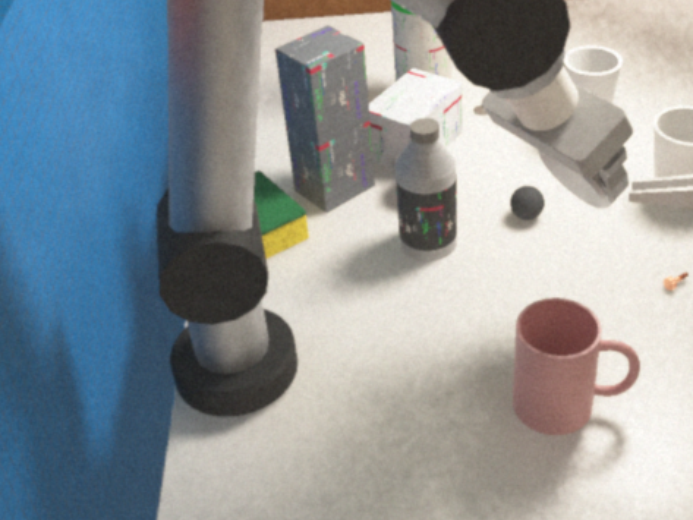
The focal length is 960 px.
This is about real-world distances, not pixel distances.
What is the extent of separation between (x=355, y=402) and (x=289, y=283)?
0.603ft

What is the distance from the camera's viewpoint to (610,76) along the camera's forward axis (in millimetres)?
1106

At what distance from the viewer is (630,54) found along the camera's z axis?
1350mm

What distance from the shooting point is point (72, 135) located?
0.97m

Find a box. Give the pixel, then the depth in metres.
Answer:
(409, 106), 1.150 metres

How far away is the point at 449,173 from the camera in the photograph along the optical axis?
984mm

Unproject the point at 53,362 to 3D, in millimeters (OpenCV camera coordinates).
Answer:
(-257, 89, 869)

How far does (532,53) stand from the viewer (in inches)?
27.19

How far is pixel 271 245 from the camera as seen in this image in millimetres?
1065

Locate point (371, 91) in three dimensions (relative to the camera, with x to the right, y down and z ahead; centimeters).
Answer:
(3.5, -23.4, 132.6)

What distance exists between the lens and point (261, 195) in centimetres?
109.6

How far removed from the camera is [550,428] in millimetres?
856
